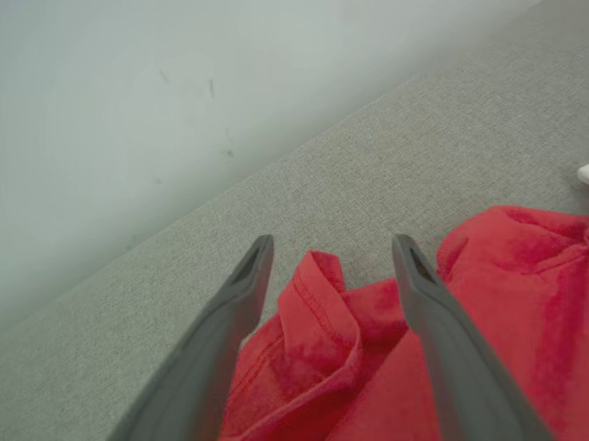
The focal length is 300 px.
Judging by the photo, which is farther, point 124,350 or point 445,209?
point 124,350

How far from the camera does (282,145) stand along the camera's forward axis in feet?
1.296

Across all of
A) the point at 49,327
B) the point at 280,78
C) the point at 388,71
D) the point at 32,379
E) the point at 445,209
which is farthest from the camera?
the point at 388,71

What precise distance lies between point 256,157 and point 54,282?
1.018 ft

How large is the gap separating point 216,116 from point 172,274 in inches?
6.90

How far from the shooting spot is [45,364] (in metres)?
0.253

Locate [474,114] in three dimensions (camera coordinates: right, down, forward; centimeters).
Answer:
(14.9, -8.9, 23.0)

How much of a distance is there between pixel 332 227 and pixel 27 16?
265 mm

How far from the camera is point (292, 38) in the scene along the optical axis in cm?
29.6

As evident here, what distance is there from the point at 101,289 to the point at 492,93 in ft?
1.235

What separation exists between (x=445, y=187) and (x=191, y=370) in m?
0.199

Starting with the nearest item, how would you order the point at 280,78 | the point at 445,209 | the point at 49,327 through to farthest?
the point at 445,209 < the point at 49,327 < the point at 280,78

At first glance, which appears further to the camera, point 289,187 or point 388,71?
point 388,71

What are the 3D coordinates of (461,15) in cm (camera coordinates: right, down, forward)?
(21.0, -26.1, 34.3)

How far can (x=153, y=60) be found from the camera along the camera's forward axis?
10.53 inches

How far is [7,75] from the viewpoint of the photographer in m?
0.237

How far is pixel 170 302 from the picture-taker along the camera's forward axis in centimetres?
23.5

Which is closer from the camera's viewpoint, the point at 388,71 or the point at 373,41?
the point at 373,41

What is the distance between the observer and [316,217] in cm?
22.9

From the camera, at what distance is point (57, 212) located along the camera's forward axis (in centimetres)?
34.4

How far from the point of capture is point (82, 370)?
0.235 metres

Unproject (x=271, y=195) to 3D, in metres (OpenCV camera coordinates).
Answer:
(-0.019, -0.021, 0.251)

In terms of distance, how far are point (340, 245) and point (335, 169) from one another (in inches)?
2.77
